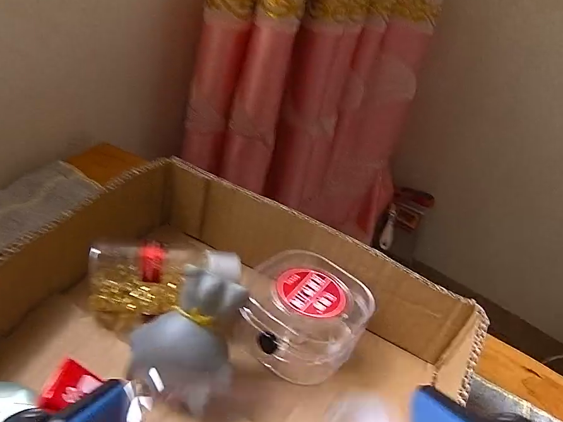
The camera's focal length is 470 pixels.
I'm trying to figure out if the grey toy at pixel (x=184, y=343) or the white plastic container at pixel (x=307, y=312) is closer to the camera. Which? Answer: The grey toy.
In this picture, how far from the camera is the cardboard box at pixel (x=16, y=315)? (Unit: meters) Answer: 0.258 m.
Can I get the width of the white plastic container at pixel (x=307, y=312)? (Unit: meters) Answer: 0.072 m.
